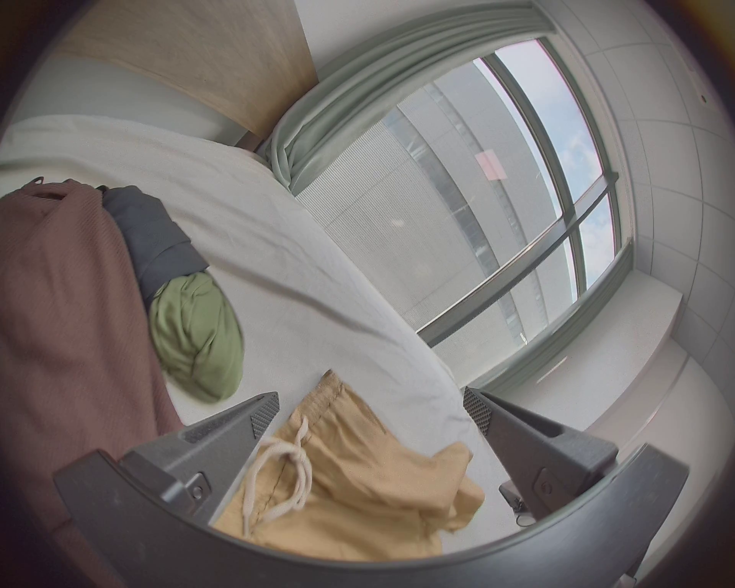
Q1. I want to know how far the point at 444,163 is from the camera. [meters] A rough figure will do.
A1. Approx. 1.00 meters

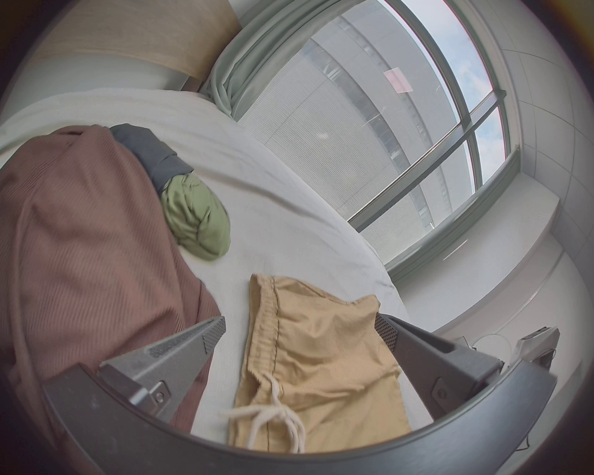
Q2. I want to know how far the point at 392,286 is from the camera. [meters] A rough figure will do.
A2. Approx. 1.08 meters

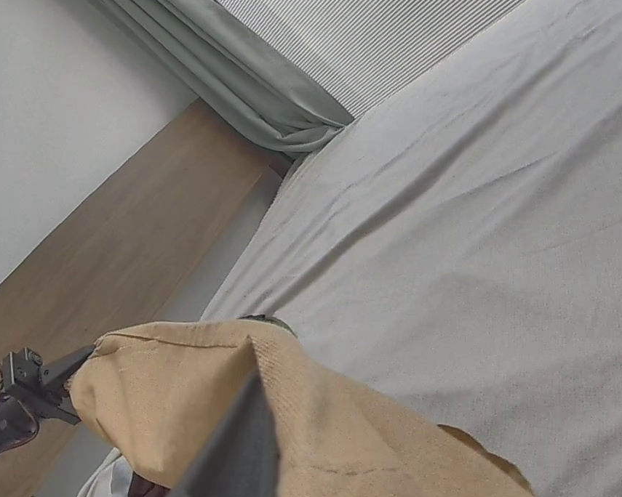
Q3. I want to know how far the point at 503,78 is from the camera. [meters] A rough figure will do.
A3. Approx. 0.63 meters

